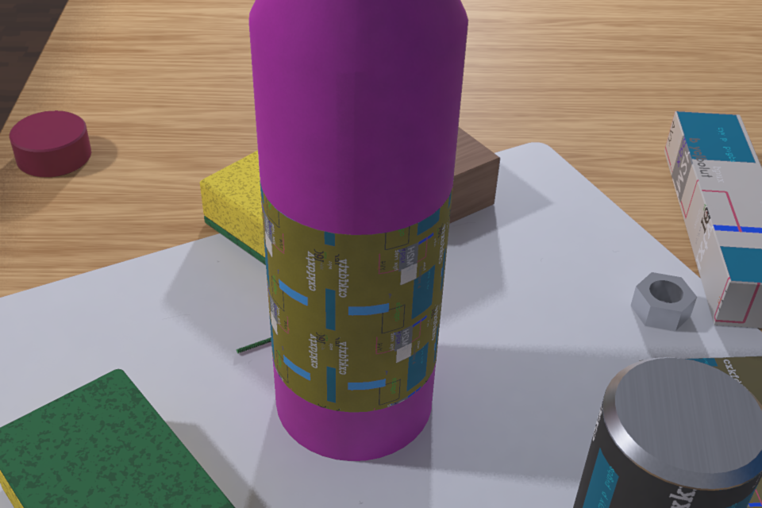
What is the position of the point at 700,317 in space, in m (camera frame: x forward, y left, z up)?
(0.584, -0.199, -0.040)

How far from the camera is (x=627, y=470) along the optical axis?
1.180 feet

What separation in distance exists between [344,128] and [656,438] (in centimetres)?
16.8

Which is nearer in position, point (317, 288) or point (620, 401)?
point (620, 401)

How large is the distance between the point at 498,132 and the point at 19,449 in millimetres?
437

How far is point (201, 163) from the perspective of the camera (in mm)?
696

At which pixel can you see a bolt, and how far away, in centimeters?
(254, 345), 55.2 centimeters

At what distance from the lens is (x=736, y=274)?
56.0cm

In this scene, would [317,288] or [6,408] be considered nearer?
[317,288]

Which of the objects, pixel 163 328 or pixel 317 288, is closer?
pixel 317 288

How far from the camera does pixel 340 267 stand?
405 millimetres

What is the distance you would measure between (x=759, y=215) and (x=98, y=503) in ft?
1.429

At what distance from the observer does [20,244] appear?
622 millimetres

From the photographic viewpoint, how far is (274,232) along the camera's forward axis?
0.417 m

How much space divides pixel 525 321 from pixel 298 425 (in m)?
0.166

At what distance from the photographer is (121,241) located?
24.65 inches

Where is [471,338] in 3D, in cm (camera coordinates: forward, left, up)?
(56.5, -5.5, -5.1)

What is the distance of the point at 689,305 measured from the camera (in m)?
0.570

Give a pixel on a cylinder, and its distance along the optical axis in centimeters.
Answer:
(50, 144), 66.8 centimeters
